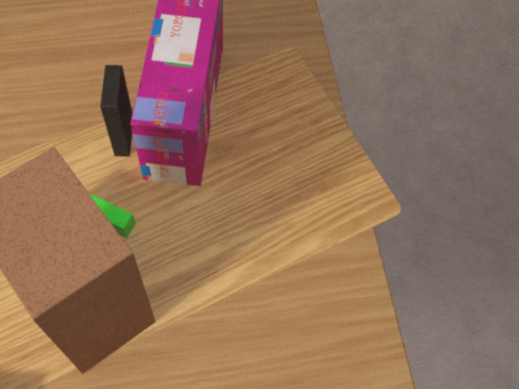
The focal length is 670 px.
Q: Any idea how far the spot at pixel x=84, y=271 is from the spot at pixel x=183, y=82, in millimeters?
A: 233 mm
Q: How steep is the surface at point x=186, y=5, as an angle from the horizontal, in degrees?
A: 0 deg
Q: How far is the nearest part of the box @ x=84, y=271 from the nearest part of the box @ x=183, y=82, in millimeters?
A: 80 mm
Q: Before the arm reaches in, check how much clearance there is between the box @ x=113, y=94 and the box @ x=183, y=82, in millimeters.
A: 19 mm
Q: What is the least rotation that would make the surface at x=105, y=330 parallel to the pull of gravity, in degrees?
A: 0 deg
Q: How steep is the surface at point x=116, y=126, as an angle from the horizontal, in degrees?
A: 90 deg
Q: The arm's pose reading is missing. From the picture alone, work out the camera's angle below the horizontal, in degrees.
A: 64 deg
